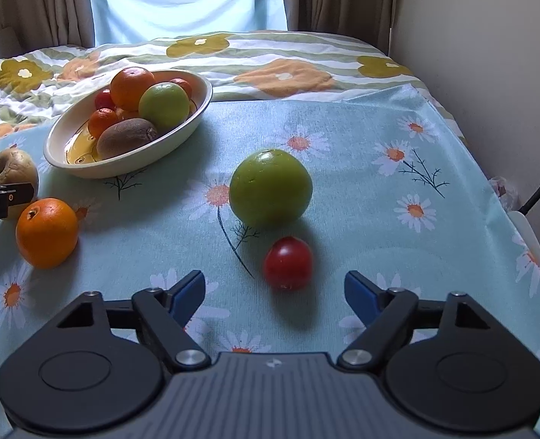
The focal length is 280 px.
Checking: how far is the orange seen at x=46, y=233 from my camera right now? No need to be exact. Approximately 16 centimetres.
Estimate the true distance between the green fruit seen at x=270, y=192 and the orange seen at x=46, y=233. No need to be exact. Approximately 16 centimetres.
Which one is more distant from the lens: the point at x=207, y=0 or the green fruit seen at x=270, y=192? The point at x=207, y=0.
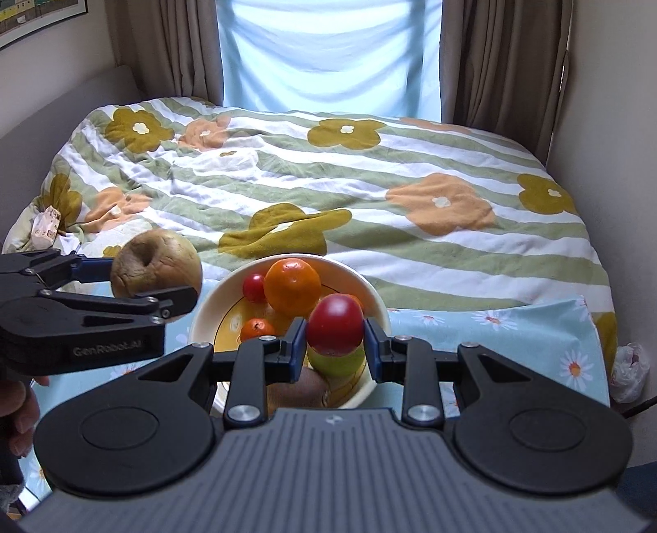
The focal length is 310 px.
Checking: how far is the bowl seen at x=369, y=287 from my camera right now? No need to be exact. Approximately 31 centimetres.
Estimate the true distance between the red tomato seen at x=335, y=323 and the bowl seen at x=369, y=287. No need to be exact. Approximately 18 centimetres.
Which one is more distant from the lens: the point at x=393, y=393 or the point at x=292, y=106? The point at x=292, y=106.
